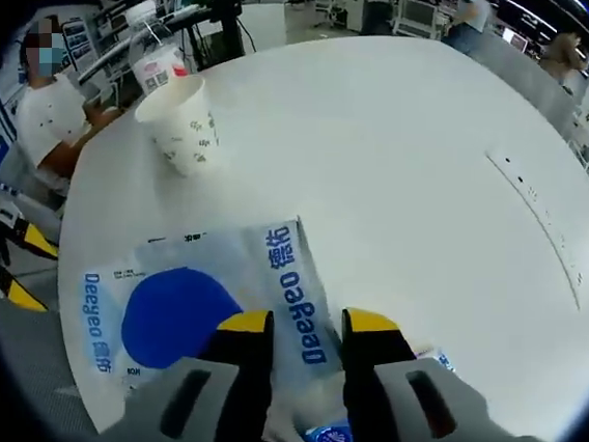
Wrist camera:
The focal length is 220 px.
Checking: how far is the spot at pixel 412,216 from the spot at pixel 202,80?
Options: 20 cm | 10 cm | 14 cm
20 cm
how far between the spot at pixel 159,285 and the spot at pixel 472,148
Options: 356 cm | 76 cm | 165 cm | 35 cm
35 cm
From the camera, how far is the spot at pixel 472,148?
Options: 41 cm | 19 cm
19 cm
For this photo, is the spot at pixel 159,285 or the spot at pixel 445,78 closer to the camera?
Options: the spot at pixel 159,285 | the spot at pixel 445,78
the spot at pixel 159,285
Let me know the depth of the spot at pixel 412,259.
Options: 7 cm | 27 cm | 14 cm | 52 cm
14 cm
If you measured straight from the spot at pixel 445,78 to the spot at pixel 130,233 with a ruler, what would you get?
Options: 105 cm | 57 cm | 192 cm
57 cm
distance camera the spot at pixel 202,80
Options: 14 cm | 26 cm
14 cm
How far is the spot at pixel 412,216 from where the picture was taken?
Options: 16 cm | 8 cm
16 cm
